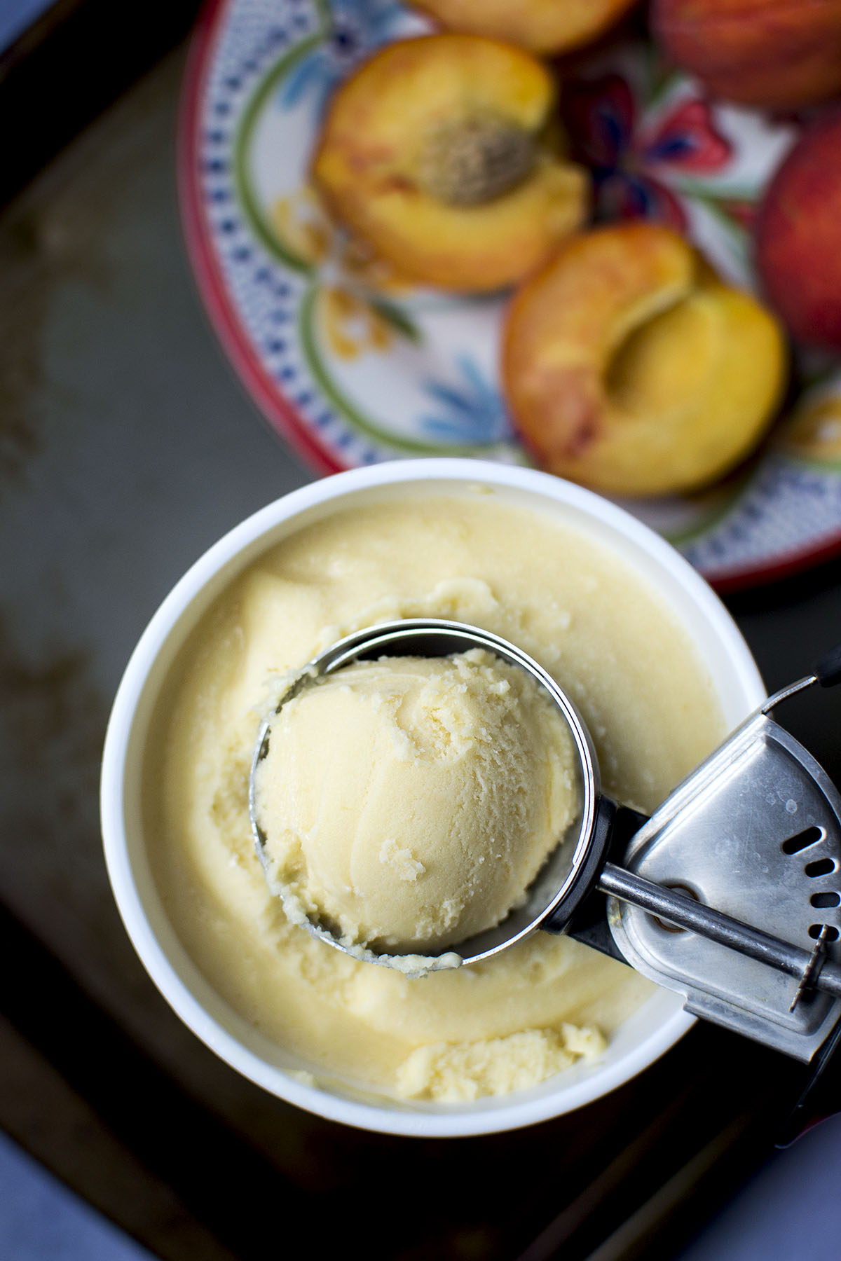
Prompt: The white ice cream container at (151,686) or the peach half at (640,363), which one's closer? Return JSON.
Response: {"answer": "white ice cream container"}

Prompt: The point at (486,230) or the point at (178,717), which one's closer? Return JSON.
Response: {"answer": "point at (178,717)"}

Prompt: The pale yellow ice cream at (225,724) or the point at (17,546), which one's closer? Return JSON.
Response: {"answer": "pale yellow ice cream at (225,724)"}

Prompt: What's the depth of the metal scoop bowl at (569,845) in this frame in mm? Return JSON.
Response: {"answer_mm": 236}

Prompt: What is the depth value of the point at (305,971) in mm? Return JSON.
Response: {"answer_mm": 239}

